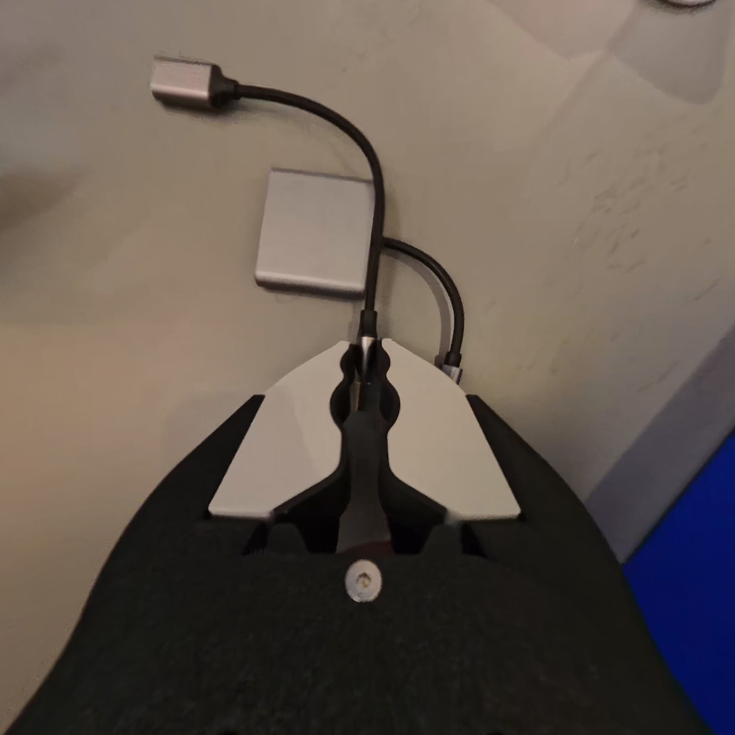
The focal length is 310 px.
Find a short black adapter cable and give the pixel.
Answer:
(374,222)

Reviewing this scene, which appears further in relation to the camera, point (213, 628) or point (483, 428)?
point (483, 428)

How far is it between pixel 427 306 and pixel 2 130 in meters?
0.23

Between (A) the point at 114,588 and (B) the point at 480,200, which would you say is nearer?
(A) the point at 114,588

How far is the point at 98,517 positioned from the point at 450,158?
0.806 feet

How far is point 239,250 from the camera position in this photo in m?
0.15

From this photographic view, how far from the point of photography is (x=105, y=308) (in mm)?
150

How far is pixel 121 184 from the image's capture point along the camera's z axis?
0.509 feet

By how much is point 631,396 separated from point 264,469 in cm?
17.5

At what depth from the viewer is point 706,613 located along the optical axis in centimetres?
10.8

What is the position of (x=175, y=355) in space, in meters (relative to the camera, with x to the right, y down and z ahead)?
(-0.093, -0.006, 0.150)

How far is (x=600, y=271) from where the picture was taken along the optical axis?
0.517ft

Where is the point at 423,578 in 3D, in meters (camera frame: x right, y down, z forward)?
(0.009, 0.034, 0.049)

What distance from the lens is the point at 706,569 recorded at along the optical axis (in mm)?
117

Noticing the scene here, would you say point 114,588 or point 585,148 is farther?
point 585,148

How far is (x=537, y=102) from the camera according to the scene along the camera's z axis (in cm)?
16.3

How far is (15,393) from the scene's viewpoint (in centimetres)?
14.6

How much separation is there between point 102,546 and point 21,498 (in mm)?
44
